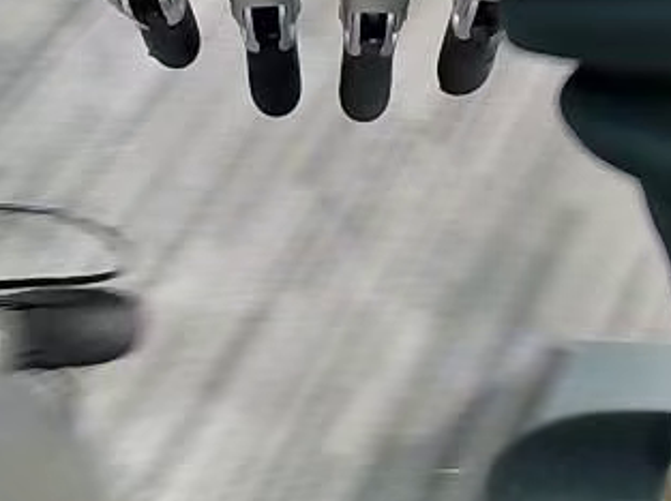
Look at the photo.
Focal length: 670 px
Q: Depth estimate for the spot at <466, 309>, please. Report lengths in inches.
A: about 26.4 inches
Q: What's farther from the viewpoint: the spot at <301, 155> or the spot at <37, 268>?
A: the spot at <301, 155>
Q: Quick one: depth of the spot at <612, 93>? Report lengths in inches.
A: about 2.9 inches
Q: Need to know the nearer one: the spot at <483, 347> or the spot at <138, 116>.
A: the spot at <138, 116>
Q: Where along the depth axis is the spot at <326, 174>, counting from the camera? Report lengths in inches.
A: about 24.7 inches
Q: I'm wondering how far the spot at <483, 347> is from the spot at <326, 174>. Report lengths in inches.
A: about 9.2 inches
